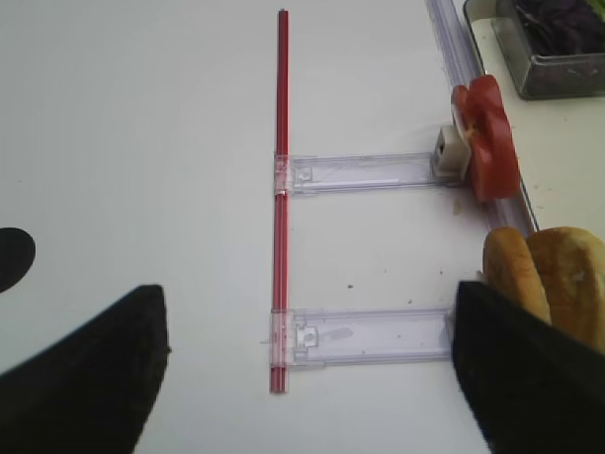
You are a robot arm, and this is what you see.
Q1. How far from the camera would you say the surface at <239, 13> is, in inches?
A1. 20.8 in

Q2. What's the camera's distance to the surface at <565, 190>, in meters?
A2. 0.383 m

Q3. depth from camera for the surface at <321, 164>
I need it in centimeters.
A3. 41.4 cm

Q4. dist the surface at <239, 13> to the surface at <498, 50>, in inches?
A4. 10.9 in

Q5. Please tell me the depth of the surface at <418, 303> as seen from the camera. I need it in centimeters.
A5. 34.6 cm

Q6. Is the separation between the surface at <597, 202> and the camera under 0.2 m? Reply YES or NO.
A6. NO

